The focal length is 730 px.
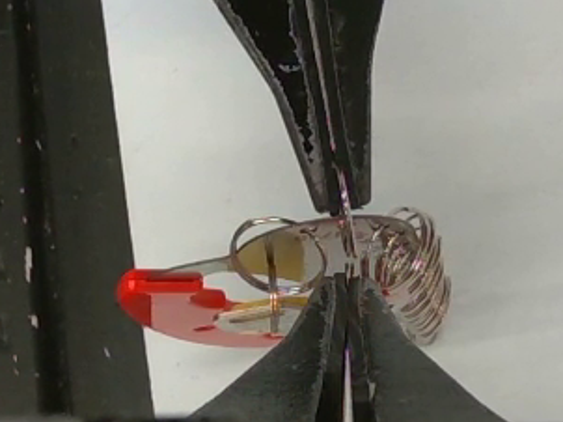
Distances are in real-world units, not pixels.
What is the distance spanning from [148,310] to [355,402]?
4.58 inches

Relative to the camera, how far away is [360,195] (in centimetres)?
15.6

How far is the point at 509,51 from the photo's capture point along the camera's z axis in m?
0.350

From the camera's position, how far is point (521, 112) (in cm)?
33.8

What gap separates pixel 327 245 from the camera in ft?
0.547

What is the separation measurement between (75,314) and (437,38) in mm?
211

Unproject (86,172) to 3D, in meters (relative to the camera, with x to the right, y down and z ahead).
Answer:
(-0.087, -0.017, 0.340)

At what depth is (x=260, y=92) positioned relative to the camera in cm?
34.5

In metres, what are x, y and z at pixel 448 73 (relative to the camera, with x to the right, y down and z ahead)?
(0.081, -0.066, 0.346)

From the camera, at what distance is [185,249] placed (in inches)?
12.57

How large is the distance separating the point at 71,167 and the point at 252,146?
8.3cm

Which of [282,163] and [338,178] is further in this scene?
[282,163]

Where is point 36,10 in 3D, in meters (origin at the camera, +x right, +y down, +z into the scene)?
(-0.121, -0.099, 0.373)

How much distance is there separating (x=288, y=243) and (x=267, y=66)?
0.048 meters

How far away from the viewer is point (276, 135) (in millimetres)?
337

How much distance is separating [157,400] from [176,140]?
115 mm

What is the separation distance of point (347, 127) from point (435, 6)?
24.3 centimetres

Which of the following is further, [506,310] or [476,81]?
[476,81]

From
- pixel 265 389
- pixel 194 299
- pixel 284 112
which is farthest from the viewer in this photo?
pixel 194 299

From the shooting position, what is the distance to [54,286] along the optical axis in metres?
0.321

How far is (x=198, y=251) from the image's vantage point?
0.319 m

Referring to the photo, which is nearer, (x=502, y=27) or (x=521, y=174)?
(x=521, y=174)

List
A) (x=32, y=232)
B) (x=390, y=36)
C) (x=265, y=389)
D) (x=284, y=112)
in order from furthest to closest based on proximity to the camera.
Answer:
(x=390, y=36), (x=32, y=232), (x=284, y=112), (x=265, y=389)
